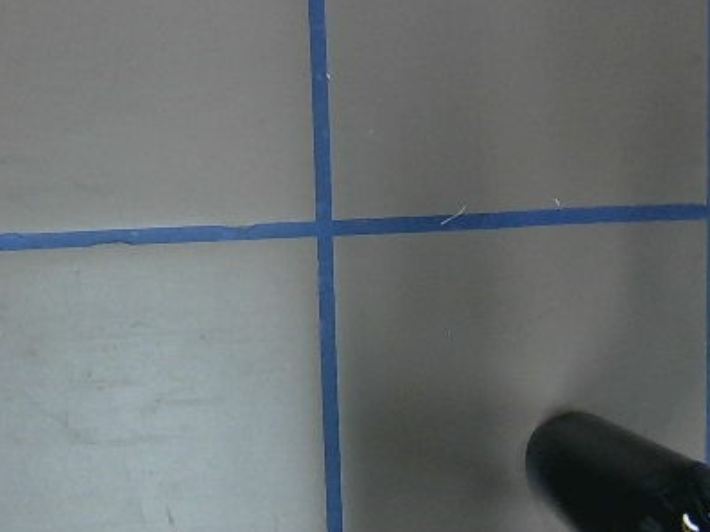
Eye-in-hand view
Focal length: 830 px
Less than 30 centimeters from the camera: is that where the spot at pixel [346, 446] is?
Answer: no
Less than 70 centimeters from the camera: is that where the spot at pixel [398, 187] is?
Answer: yes
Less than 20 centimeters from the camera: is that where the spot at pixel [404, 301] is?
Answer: no
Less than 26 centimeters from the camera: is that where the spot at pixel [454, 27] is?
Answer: no
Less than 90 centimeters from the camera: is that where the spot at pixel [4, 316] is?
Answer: yes
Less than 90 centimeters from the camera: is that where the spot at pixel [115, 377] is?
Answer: yes
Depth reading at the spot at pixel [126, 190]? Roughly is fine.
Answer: Around 51 centimeters.
